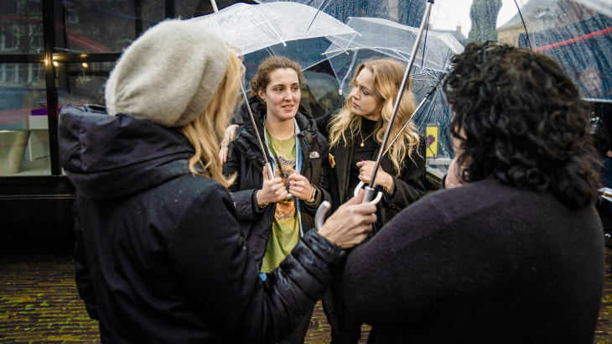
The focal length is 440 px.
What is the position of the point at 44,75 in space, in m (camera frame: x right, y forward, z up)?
(-3.23, 5.38, 1.19)

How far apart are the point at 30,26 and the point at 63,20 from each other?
0.40 metres

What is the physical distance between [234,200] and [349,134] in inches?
32.9

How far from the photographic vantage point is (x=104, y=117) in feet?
3.66

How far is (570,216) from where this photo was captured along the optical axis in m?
1.00

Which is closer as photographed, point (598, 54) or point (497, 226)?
point (497, 226)

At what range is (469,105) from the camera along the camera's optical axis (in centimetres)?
107

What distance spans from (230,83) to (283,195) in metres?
1.08

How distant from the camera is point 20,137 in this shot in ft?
18.1

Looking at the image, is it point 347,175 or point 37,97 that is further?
point 37,97

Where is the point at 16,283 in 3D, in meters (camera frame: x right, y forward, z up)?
(-3.12, 4.70, -1.20)

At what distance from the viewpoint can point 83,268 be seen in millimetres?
1548

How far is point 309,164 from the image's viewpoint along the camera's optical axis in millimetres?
2635

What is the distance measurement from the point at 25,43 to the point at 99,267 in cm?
531

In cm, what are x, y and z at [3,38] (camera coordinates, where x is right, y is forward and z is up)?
(-371, 536, 164)

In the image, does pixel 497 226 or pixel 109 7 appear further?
pixel 109 7

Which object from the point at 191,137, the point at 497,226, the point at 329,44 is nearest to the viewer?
the point at 497,226

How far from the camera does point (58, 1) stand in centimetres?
530

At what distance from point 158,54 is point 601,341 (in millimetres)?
4001

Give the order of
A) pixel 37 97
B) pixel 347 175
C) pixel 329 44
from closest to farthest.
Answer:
pixel 347 175
pixel 329 44
pixel 37 97

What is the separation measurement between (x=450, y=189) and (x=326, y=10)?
2356 mm

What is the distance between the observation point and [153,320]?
3.88 ft

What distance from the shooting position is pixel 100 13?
5.43 m
